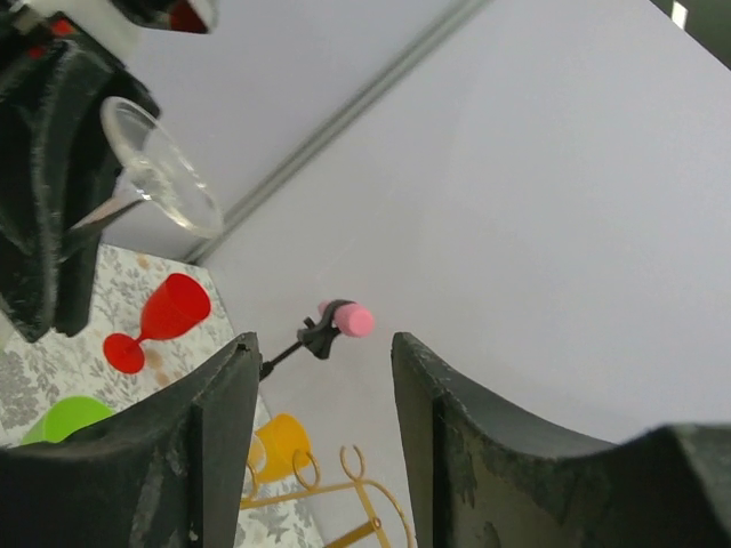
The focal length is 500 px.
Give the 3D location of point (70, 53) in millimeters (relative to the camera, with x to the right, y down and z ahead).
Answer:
(-114, -85, 182)

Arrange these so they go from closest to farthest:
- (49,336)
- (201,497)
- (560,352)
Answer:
(201,497), (49,336), (560,352)

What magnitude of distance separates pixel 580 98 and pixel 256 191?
625 mm

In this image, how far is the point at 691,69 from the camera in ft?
2.444

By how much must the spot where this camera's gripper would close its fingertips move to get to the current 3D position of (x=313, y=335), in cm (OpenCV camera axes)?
(-6.4, 6.9, 56.9)

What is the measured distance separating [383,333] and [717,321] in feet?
1.579

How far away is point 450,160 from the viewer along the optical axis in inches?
34.74

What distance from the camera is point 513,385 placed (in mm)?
780

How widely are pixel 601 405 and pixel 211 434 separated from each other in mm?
750

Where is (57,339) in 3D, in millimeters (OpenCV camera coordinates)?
(-443, 94, 673)

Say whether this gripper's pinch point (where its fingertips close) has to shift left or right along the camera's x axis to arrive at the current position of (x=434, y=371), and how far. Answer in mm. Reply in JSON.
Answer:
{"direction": "right", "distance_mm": 27}

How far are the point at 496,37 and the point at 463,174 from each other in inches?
9.81

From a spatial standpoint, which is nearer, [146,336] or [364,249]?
[146,336]

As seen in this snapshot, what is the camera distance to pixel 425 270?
872 millimetres

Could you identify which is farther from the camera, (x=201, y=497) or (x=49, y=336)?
(x=49, y=336)

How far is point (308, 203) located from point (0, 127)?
820 mm

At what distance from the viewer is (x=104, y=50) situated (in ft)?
0.698

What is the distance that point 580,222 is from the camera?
777mm

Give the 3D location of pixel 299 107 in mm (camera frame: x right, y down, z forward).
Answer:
(-124, -309, 915)

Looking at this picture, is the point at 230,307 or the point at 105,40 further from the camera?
the point at 230,307

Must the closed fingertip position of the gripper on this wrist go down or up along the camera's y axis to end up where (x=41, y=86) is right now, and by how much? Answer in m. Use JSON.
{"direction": "up", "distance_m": 0.095}

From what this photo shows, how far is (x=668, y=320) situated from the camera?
0.707m

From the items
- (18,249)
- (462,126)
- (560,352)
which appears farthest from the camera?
(462,126)

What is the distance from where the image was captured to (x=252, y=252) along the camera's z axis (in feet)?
3.456

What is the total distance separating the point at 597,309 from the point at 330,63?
0.593 metres

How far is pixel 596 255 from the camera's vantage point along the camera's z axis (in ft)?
2.490

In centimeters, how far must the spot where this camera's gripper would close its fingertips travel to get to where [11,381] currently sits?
62.3
